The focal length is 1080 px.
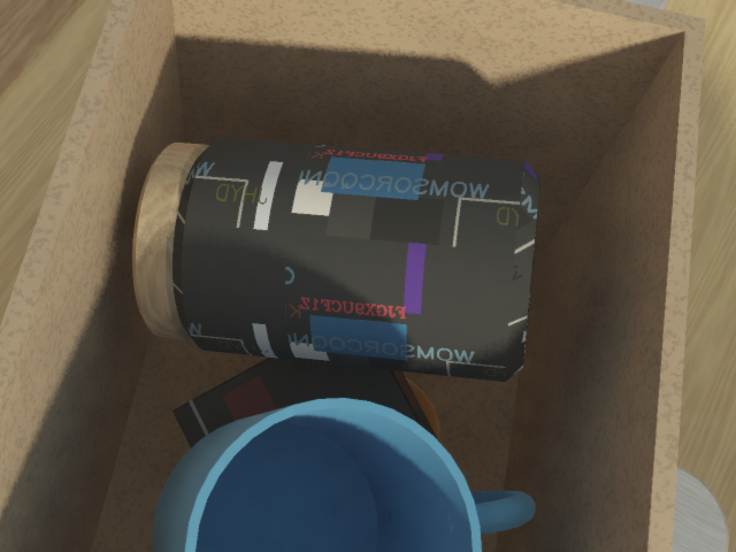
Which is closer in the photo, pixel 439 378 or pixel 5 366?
pixel 5 366

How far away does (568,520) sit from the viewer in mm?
396

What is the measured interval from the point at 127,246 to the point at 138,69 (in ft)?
0.26

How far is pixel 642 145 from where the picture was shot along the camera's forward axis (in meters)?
0.40

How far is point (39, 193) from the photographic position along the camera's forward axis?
56.6cm

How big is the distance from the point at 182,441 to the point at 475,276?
21.9 cm

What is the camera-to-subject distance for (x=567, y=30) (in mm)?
390

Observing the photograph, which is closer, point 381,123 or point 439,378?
point 381,123

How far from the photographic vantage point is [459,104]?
17.52 inches

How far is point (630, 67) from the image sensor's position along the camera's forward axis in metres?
0.40

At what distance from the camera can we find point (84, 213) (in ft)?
1.15

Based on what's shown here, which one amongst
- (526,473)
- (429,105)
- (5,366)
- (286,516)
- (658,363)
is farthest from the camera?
(526,473)

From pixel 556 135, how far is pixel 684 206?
0.11 m

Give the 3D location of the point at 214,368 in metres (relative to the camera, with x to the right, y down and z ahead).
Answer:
(-0.076, 0.046, 0.536)

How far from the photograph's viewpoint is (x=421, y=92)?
442mm

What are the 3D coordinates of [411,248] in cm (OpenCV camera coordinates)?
(1.4, -0.9, 36.2)

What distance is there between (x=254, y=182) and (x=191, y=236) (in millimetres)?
29

